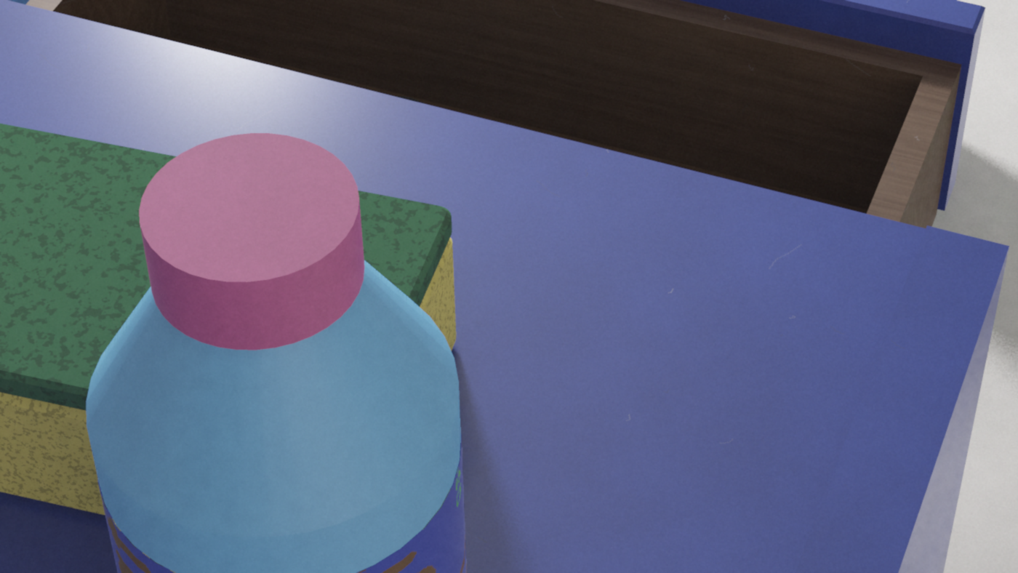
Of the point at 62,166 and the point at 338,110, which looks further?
the point at 338,110

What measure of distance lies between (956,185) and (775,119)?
7.42 inches

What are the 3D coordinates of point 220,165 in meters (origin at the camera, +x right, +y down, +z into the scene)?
(-0.040, -0.017, 0.312)

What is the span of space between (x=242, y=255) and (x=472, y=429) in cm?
14.9

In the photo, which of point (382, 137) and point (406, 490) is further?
point (382, 137)

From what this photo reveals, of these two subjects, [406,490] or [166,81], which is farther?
[166,81]

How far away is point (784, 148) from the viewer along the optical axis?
59.9cm

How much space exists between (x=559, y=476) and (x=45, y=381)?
10.0cm

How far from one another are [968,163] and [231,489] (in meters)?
0.503

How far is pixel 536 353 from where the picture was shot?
0.456m

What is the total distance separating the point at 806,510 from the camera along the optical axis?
0.426 m

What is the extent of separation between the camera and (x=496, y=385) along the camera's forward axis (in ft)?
1.476

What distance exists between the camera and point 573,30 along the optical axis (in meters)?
0.599

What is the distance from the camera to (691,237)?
0.480 meters

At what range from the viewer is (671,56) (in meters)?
0.592

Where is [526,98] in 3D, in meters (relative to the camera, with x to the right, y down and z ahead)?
(0.005, -0.052, 0.622)

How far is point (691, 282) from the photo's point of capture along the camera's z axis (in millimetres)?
470
